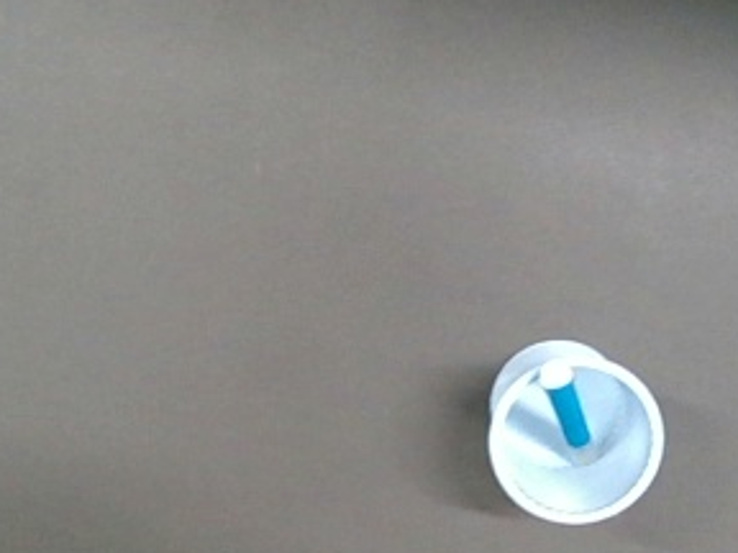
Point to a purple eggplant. This photo doesn't show any purple eggplant.
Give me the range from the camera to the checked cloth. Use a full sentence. There isn't a checked cloth in this view.
What's the range from the camera to point <21, 426>? Use a full sentence. Point <21, 426> is at a depth of 24.6 inches.
How far away does the marker sit from the point where this was shot? Use a full sentence. The camera is separated from the marker by 21.4 inches.
Where in the image can you see the cup? <575, 462>
